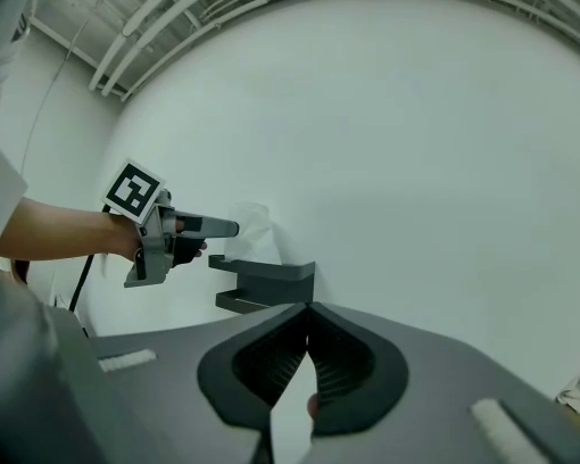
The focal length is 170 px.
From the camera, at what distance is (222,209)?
0.43 m

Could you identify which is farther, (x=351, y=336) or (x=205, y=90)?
(x=205, y=90)

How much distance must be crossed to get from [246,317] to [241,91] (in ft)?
2.06

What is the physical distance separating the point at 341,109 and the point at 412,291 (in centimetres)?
41.5

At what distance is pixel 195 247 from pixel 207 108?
522 millimetres

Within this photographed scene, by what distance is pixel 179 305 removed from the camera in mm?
481

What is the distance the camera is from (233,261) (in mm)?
306

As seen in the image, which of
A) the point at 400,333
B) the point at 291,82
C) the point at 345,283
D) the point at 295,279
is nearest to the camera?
the point at 400,333

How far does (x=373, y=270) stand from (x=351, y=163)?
0.22m

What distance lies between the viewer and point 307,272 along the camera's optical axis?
0.30m

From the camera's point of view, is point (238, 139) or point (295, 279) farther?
point (238, 139)

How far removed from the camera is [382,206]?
292 mm

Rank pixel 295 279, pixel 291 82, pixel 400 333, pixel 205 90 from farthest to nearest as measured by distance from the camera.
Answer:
pixel 205 90 → pixel 291 82 → pixel 295 279 → pixel 400 333

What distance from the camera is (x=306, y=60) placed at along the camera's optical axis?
0.38 meters

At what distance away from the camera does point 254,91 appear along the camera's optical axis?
43.3 cm

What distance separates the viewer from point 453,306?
23.2cm

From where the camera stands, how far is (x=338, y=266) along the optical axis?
0.32 m

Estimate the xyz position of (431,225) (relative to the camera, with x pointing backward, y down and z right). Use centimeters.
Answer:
(-25.6, -0.8, 26.1)

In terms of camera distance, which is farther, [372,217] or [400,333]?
[372,217]

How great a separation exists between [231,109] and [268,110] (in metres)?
0.15

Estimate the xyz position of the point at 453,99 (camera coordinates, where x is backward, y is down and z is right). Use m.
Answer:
(-0.221, -0.301, 0.363)

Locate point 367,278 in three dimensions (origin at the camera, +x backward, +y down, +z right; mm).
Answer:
(-300, 89, 145)

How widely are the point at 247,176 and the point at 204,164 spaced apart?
18.1 cm
